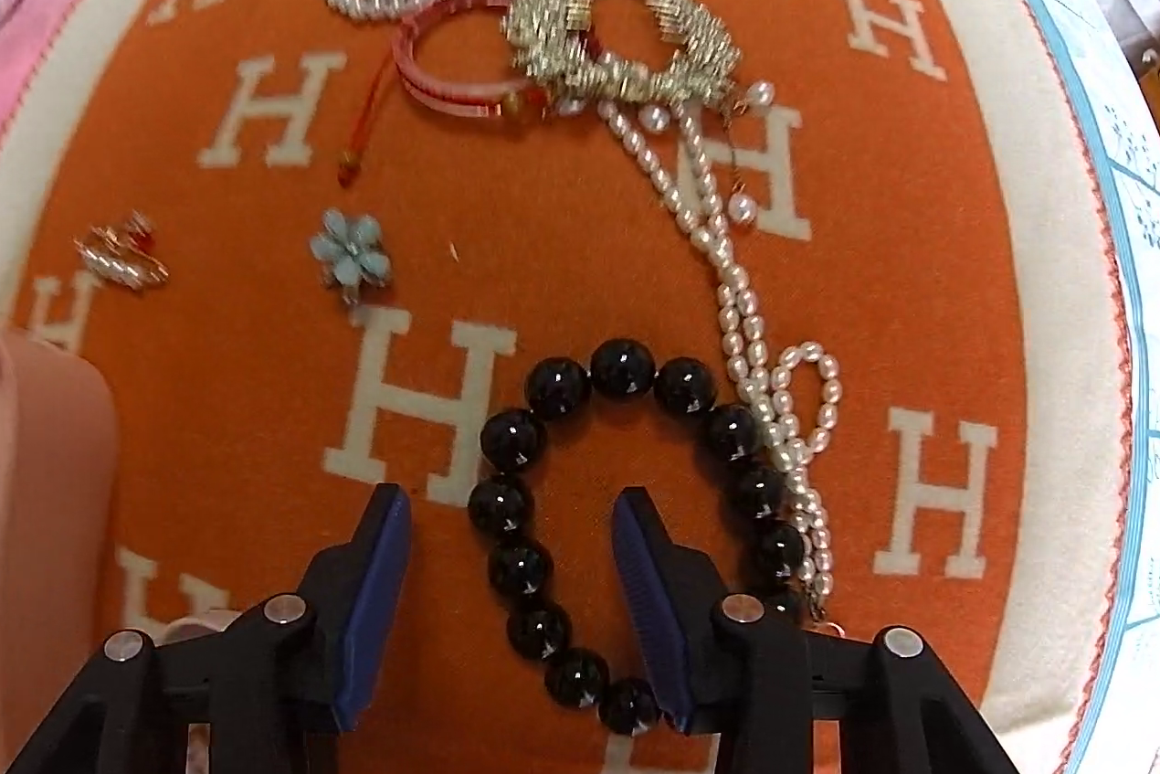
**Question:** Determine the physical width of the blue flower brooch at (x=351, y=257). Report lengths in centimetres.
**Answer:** 1.9cm.

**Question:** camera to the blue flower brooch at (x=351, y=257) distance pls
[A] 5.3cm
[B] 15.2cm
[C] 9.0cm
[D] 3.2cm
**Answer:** [B]

